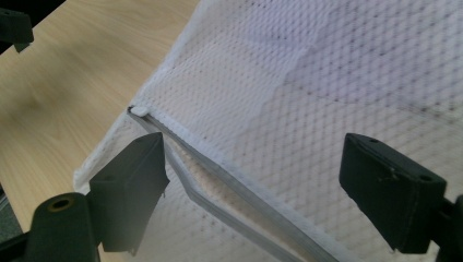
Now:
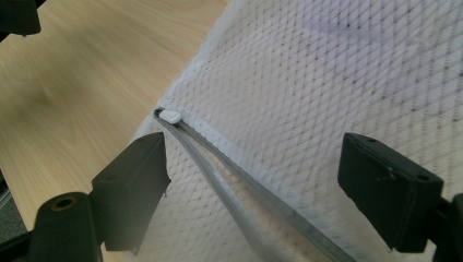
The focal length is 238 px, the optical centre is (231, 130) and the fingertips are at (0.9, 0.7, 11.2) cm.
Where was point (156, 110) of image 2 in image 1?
[129, 107]
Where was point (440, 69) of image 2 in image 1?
[327, 64]
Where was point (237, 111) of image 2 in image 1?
[193, 106]
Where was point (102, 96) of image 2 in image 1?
[85, 100]
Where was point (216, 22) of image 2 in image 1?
[179, 36]
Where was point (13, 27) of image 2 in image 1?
[11, 38]
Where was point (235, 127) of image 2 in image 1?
[190, 117]
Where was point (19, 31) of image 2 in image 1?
[15, 41]
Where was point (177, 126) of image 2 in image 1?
[146, 119]
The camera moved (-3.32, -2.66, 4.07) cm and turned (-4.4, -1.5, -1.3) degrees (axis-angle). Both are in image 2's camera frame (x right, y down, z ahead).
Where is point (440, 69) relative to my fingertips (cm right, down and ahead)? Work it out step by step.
In image 1: (327, 64)
Lens distortion: small
Without the rotation = (327, 64) rotated by (4.4, 1.5, 1.3) degrees = (339, 45)
Shift in x = 339 - 440 = -101 px
Pixels from centre = 339 - 231 = 108 px
Depth = (focal length × move right - pixels from centre × move ahead) / shift = (238 × (-3.32) - 108 × 4.07) / (-101) = (-790.16 - 439.56) / (-101) = -1229.72 / (-101) = 12.2 cm
Right of the camera = (x - centre x) × depth / focal length = (440 - 231) × 12.2 / 238 = 10.7 cm
Down from the camera = (y - centre y) × depth / focal length = (69 - 130) × 12.2 / 238 = -3.1 cm
From the fingertips = (right, down, depth) - fingertips = (10.7, -3.1, 12.2) - (0.9, 0.7, 11.2) = (9.8, -3.8, 1.0) cm
Is that point where the fingertips would close? no
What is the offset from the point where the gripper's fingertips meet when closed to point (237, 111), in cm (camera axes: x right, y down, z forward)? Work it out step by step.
In image 1: (193, 106)
Lens distortion: small
Without the rotation = (193, 106) rotated by (4.4, 1.5, 1.3) degrees = (200, 87)
Shift in x = 200 - 237 = -37 px
Pixels from centre = 200 - 231 = -31 px
Depth = (focal length × move right - pixels from centre × move ahead) / shift = (238 × (-3.32) - (-31) × 4.07) / (-37) = (-790.16 - (-126.17)) / (-37) = -663.99 / (-37) = 17.9 cm
Right of the camera = (x - centre x) × depth / focal length = (237 - 231) × 17.9 / 238 = 0.5 cm
Down from the camera = (y - centre y) × depth / focal length = (111 - 130) × 17.9 / 238 = -1.4 cm
From the fingertips = (right, down, depth) - fingertips = (0.5, -1.4, 17.9) - (0.9, 0.7, 11.2) = (-0.4, -2.1, 6.7) cm
Is that point where the fingertips would close? no
